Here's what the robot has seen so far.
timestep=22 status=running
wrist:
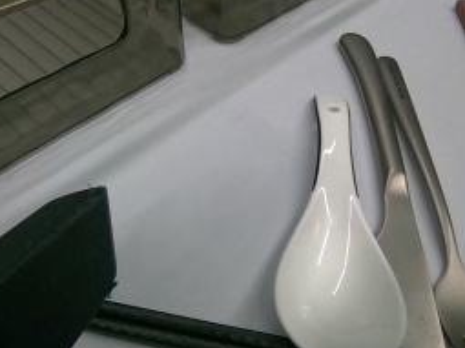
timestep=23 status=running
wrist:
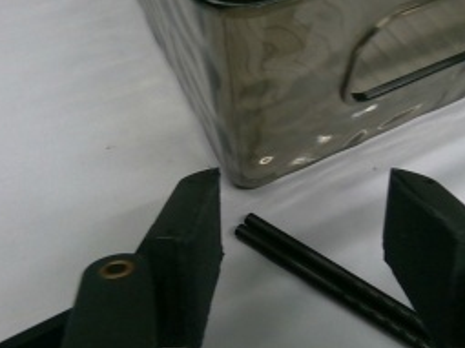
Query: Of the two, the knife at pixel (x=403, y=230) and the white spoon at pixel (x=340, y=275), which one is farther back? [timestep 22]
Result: knife
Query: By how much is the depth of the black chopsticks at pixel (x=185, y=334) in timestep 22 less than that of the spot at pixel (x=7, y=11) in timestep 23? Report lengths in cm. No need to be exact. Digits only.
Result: 6
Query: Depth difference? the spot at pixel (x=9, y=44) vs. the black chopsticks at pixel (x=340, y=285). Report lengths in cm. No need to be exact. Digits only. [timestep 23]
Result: 6
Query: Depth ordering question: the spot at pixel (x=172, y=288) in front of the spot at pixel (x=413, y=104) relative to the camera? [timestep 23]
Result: Yes
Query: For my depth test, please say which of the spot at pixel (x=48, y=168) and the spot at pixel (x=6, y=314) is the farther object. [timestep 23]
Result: spot at pixel (x=48, y=168)
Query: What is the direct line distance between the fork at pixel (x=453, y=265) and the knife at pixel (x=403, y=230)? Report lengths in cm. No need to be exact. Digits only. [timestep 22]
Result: 2
